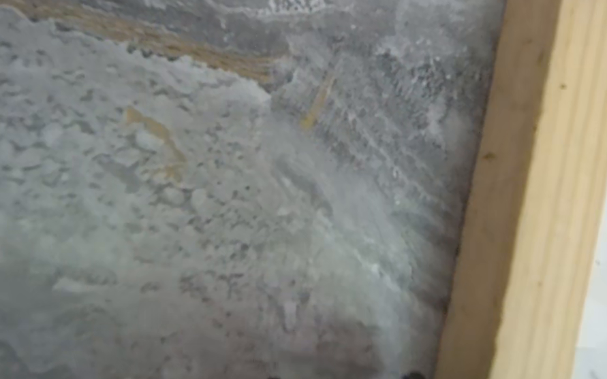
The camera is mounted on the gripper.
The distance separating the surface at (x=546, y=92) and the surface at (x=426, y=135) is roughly 2.7 cm.
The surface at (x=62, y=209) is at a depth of 9.2 cm.
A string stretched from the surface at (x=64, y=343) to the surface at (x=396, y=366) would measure 6.9 cm.
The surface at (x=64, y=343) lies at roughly 9.5 cm from the camera.
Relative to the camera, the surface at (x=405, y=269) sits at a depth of 10.7 cm.
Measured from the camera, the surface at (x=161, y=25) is 9.2 cm away.
